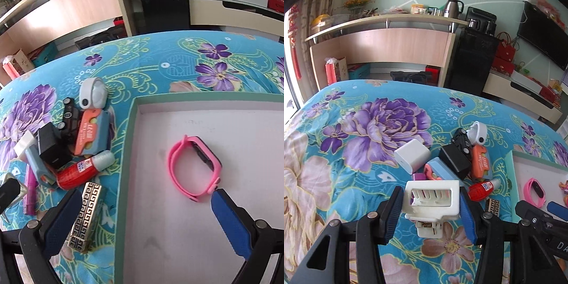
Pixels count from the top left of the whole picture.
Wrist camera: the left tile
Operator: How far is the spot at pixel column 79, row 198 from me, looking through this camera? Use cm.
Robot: Around 10.4 cm.
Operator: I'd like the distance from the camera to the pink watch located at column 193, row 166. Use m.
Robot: Approximately 0.164 m.
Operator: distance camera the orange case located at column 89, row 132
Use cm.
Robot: The camera is 19.7 cm from the orange case located at column 89, row 132.
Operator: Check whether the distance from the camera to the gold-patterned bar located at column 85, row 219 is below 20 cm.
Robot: yep
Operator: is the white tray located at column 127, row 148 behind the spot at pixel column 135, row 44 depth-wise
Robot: nope
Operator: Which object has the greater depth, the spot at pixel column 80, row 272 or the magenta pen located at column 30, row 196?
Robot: Farther: the magenta pen located at column 30, row 196
